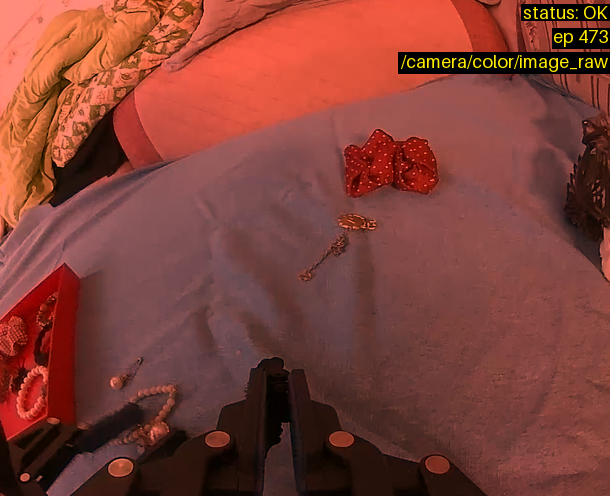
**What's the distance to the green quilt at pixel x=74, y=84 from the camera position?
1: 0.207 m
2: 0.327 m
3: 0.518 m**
3

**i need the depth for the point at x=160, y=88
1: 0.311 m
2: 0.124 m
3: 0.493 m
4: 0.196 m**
3

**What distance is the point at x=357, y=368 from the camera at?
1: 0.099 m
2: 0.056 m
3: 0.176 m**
3

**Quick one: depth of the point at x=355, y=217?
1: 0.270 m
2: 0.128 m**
1

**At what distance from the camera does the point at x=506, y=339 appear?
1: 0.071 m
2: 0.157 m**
2

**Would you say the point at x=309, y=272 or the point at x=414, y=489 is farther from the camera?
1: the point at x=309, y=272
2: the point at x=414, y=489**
1

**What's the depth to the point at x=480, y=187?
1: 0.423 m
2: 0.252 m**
2

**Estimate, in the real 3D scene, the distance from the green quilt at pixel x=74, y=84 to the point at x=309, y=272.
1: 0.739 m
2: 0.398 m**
1

